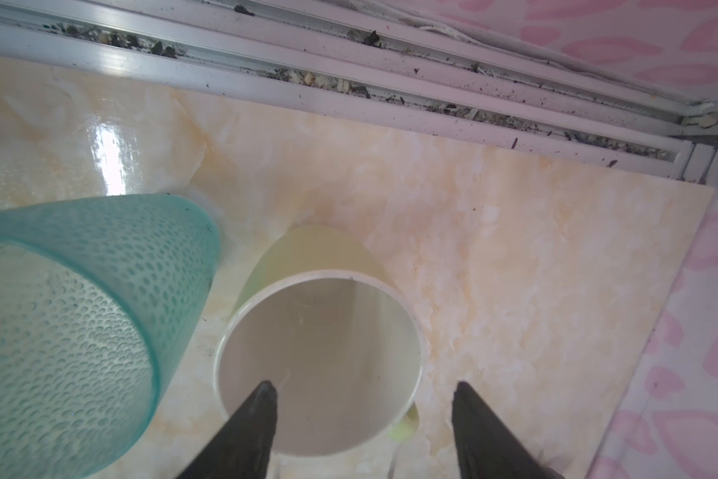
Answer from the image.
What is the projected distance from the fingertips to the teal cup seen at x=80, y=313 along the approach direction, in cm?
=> Close to 5.0 cm.
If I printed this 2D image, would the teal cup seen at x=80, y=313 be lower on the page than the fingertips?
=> No.
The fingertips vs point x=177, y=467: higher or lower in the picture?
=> The fingertips are higher in the picture.
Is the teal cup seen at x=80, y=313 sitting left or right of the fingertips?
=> Left, judging by the image.
